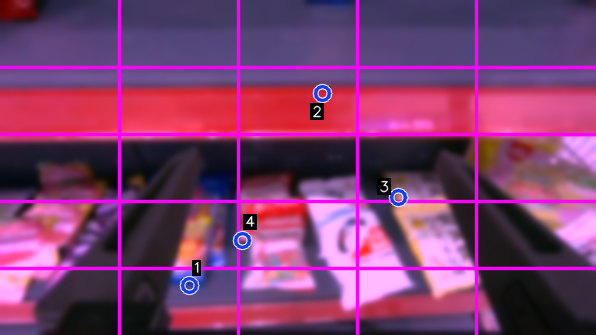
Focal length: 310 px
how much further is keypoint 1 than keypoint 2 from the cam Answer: 11.4 inches
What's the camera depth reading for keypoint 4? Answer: 22.4 inches
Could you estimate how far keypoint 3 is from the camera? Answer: 24.7 inches
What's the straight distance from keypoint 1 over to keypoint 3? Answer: 16.8 inches
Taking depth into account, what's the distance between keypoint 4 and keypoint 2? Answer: 15.9 inches
